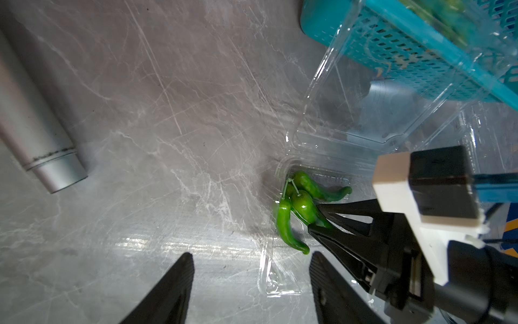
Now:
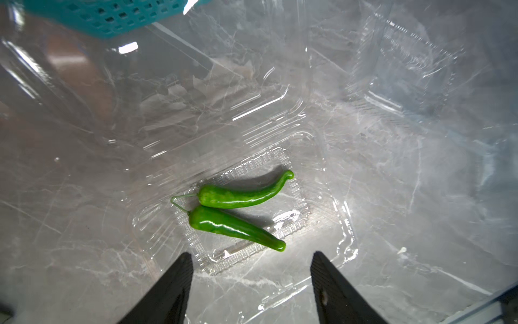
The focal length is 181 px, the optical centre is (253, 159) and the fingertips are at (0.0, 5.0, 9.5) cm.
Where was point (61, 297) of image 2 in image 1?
[139, 188]
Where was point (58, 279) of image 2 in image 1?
[149, 170]
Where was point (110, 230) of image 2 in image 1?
[218, 159]
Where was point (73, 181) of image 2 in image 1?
[219, 102]
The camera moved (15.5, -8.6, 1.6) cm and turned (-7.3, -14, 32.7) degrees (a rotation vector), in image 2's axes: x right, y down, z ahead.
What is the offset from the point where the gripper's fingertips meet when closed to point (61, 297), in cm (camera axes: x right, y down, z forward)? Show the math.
Same point in image 1: (139, 188)
Lens distortion: small
Without the rotation = (139, 188) rotated by (7.3, 14, -32.7) degrees = (216, 203)
Disparity in x = 216 - 61 = 155 px
Pixels from centre = 216 - 253 = -37 px
Depth = (focal length * move right - pixels from centre * move ahead) / disparity = (181 * 15.5 - (-37) * 1.6) / 155 = (2805.5 - (-59.2)) / 155 = 2864.7 / 155 = 18.5 cm
Right of the camera ≈ -19.7 cm
Down from the camera ≈ 13.2 cm
Offset = (right, down, depth) - fingertips = (-19.7, 13.2, 18.5) - (0.0, 5.0, 9.5) = (-19.7, 8.2, 9.0) cm
Between the fingers? no
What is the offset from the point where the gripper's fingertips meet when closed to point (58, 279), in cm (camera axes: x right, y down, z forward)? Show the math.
Same point in image 1: (149, 170)
Lens distortion: small
Without the rotation = (149, 170) rotated by (7.3, 14, -32.7) degrees = (214, 185)
Disparity in x = 214 - 58 = 156 px
Pixels from centre = 214 - 253 = -39 px
Depth = (focal length * move right - pixels from centre * move ahead) / disparity = (181 * 15.5 - (-39) * 1.6) / 156 = (2805.5 - (-62.4)) / 156 = 2867.9 / 156 = 18.4 cm
Right of the camera ≈ -19.9 cm
Down from the camera ≈ 11.4 cm
Offset = (right, down, depth) - fingertips = (-19.9, 11.4, 18.4) - (0.0, 5.0, 9.5) = (-19.9, 6.4, 8.9) cm
Between the fingers? no
